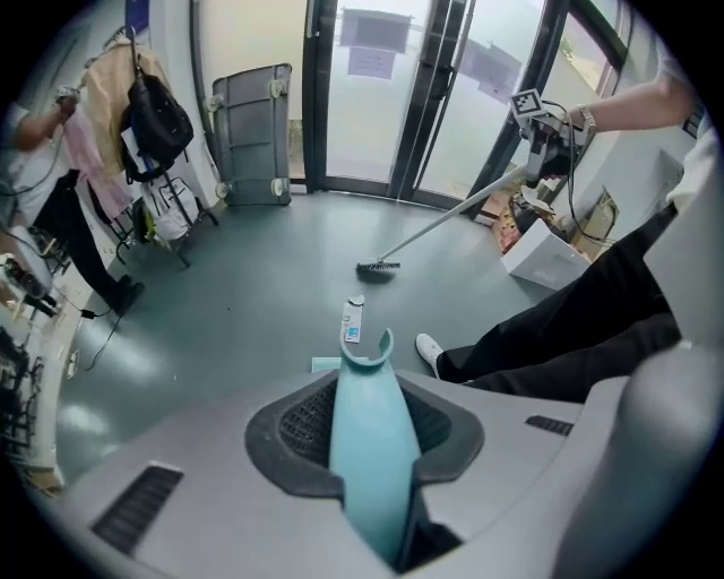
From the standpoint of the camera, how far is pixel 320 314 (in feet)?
2.802

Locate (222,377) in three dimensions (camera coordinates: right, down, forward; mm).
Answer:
(-646, 408, 605)

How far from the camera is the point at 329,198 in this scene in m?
1.481

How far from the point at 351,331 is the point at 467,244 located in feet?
4.341

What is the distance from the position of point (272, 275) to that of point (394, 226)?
39.24 inches

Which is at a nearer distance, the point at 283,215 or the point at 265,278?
the point at 265,278

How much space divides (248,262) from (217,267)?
0.734ft

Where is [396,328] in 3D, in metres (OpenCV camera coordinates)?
(0.178, 0.207, 0.869)

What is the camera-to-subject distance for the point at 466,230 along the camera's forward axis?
5.060ft

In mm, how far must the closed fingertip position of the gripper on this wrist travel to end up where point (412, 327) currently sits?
833

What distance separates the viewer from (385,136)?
1.140 meters

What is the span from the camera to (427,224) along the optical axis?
145.3 centimetres

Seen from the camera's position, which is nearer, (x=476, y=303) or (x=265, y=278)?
(x=265, y=278)

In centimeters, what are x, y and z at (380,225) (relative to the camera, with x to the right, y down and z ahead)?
(14.9, -51.5, 133.2)

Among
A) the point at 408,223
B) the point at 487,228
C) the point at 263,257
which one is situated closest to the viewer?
the point at 263,257

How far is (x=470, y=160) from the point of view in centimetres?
122.4

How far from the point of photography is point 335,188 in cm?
152.5

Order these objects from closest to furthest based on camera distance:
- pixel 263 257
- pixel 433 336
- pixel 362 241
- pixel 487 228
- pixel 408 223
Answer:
pixel 433 336 < pixel 263 257 < pixel 362 241 < pixel 408 223 < pixel 487 228

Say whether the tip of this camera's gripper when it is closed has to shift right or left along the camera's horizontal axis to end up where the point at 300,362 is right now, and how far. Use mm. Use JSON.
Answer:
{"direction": "left", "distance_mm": 288}

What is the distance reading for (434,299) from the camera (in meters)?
1.008

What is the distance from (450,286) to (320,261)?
0.876 m

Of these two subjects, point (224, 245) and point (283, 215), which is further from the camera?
point (283, 215)

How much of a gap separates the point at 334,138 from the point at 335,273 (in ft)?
3.891

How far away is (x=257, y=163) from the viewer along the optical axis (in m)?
1.095

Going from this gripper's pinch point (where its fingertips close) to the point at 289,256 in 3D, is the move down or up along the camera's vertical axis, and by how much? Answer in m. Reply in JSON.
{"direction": "up", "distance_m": 0.265}

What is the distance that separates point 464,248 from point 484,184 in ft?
2.674

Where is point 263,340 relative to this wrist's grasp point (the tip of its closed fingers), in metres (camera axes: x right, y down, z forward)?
(-0.484, 0.197, 0.625)
